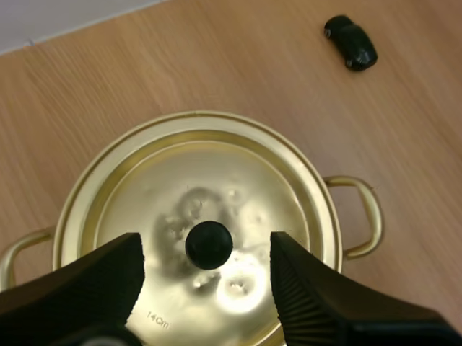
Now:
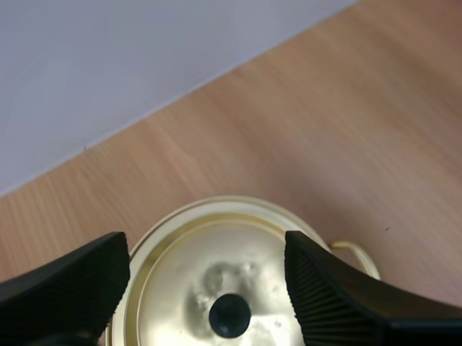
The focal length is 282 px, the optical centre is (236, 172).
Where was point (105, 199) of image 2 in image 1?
[58, 109]
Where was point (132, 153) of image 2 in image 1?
[96, 59]
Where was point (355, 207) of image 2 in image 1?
[343, 151]
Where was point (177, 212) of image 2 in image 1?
[152, 124]
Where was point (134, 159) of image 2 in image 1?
[98, 66]
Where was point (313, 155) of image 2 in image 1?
[307, 90]
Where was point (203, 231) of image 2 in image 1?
[182, 150]
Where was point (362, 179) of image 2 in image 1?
[354, 123]
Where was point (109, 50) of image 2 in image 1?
out of view
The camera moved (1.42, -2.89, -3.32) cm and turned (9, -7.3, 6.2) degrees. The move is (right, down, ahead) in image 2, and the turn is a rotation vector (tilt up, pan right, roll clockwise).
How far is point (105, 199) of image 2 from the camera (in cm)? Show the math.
Match in image 1: (58, 109)
Lens distortion: small
Corrected for the turn = (58, 109) rotated by (-9, 7.3, -6.2) degrees = (104, 173)
Disparity in y = 173 − 199 = -26 px
Pixels from centre = 173 − 172 = 1 px
Depth = (focal length × move down − pixels from centre × move ahead) ÷ disparity = (282 × (-2.89) − 1 × (-3.32)) ÷ (-26) = (-814.98 − (-3.32)) ÷ (-26) = -811.66 ÷ (-26) = 31.2 cm
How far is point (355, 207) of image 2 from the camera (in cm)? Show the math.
Match in image 1: (343, 151)
Lens distortion: small
Corrected for the turn = (343, 151) rotated by (-9, 7.3, -6.2) degrees = (385, 181)
Disparity in x = 385 − 355 = 30 px
Pixels from centre = 385 − 236 = 149 px
Depth = (focal length × move right − pixels from centre × move ahead) ÷ disparity = (282 × 1.42 − 149 × (-3.32)) ÷ 30 = (400.44 − (-494.68)) ÷ 30 = 895.12 ÷ 30 = 29.8 cm
